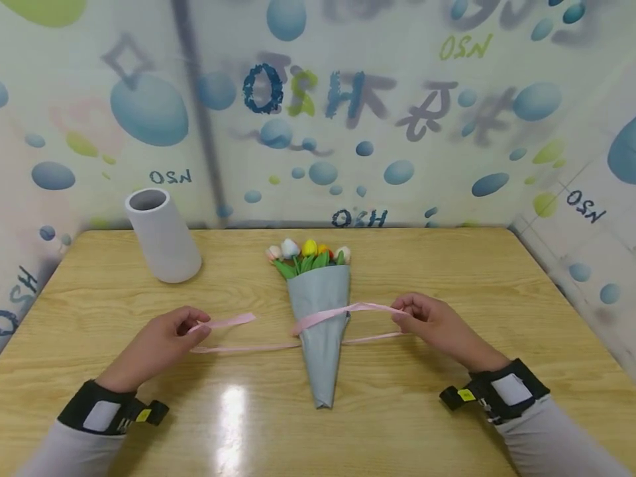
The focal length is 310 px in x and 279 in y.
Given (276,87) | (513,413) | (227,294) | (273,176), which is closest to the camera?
(513,413)

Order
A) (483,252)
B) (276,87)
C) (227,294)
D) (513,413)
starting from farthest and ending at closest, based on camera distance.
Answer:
(483,252) > (227,294) > (276,87) > (513,413)

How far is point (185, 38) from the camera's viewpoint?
16.31 inches

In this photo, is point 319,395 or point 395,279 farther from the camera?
point 395,279

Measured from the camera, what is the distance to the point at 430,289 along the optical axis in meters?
0.63

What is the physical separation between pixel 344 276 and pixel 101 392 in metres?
0.40

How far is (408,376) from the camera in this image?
0.50 meters

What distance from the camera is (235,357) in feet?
1.61

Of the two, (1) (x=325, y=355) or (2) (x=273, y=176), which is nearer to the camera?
(1) (x=325, y=355)

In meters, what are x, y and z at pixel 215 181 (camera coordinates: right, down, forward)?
(-0.205, -0.127, 0.614)

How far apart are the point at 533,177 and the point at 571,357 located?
36.8cm

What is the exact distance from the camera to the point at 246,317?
549mm

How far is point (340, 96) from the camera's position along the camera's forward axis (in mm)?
520

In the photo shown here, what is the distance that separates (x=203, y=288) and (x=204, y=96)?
371 millimetres

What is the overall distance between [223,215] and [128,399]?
16.92 inches

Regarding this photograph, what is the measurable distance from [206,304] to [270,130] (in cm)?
36.9

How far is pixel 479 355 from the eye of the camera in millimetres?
442

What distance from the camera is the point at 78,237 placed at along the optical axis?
0.65 metres

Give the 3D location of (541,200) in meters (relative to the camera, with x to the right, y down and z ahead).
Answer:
(0.467, -0.090, 0.711)

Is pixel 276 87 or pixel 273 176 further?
pixel 273 176

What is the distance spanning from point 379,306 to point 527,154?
41.9 centimetres

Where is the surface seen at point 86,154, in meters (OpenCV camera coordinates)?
(-0.424, -0.172, 0.538)

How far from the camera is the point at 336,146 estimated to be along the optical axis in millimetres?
599
